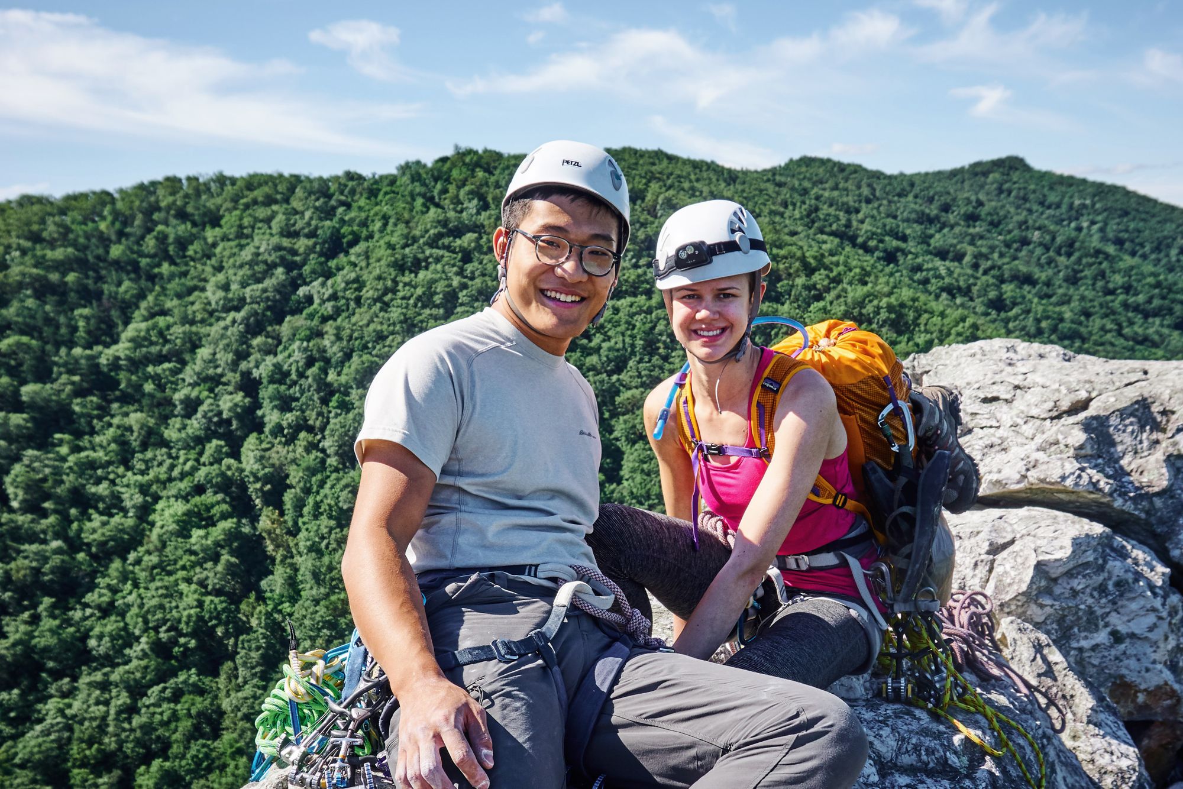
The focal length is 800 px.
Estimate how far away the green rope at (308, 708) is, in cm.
217.2
